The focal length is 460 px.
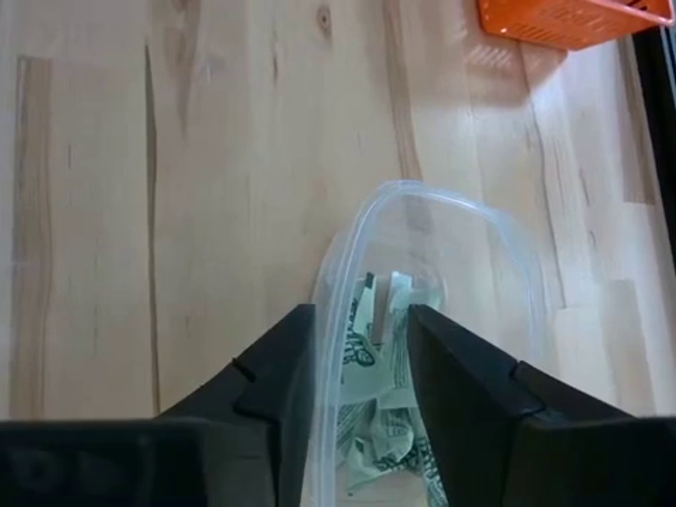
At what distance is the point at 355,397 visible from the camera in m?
0.177

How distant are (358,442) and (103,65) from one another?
7.03 inches

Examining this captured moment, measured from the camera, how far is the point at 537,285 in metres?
0.266

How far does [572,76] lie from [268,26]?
0.724ft

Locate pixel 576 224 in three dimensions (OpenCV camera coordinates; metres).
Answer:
(0.151, -0.018, 0.292)

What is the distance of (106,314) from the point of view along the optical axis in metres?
0.161

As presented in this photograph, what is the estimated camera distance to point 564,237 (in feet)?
0.933

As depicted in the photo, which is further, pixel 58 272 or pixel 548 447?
pixel 58 272

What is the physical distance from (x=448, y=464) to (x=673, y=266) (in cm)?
33.7

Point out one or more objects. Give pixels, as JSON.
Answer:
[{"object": "clear plastic container", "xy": [445, 224]}]

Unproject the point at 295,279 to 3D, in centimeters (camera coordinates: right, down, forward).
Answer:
(-1.8, 1.1, 19.7)

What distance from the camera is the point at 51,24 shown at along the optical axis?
0.548 ft

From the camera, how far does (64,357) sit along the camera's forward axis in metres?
0.153

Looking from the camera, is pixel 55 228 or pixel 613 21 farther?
pixel 613 21

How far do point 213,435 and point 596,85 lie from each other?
1.231ft

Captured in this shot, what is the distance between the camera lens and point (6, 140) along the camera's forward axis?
15.5 centimetres

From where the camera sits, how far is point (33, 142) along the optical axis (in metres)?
0.158

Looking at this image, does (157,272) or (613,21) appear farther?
(613,21)
